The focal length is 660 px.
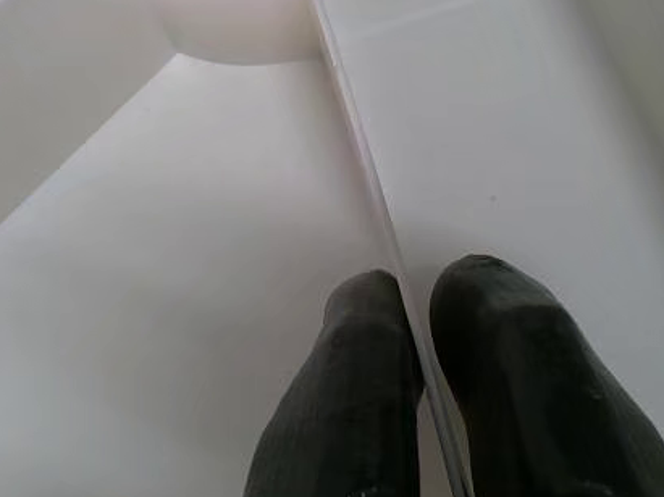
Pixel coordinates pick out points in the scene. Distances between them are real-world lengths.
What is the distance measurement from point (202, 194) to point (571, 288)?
73 mm

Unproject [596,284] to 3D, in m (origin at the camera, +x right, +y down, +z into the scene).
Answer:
(0.046, 0.006, 0.111)

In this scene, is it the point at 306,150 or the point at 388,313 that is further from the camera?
the point at 306,150

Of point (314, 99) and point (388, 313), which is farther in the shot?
point (314, 99)

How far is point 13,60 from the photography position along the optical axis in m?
0.130

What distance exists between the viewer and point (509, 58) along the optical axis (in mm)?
132

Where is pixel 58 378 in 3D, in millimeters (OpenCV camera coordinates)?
(-46, 22, 114)

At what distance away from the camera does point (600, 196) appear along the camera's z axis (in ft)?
0.392

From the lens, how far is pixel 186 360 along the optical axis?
113 mm

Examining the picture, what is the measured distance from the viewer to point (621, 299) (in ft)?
0.359

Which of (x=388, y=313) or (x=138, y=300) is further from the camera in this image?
(x=138, y=300)

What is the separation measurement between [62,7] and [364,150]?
0.066m

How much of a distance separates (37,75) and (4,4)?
15mm

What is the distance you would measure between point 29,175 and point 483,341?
10.9 cm

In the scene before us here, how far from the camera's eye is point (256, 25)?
0.135 m

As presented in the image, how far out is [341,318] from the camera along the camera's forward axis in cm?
8.0

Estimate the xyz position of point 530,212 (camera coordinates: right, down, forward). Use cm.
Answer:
(3.7, -0.7, 12.1)

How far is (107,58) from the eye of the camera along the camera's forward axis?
0.464 ft

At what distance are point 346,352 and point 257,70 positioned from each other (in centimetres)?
9.3

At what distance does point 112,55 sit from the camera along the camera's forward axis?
142 millimetres
